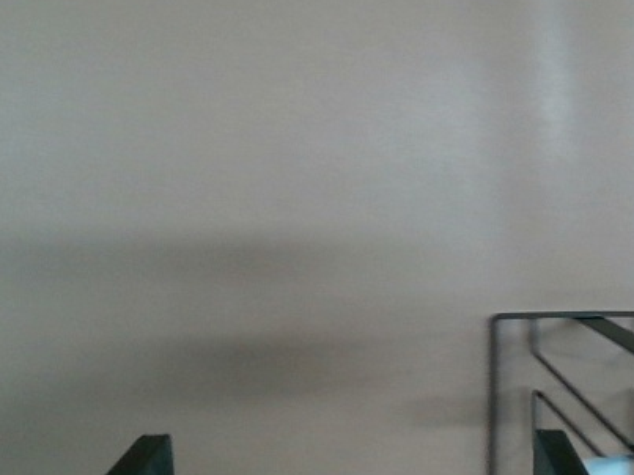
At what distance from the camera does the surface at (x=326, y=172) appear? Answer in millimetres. 406 mm.
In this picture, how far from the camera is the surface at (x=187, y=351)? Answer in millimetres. 423 mm.
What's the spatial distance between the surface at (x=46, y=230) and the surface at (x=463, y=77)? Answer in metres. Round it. 0.29 m.
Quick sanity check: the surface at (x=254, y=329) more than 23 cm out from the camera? Yes.
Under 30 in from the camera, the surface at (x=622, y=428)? Yes.
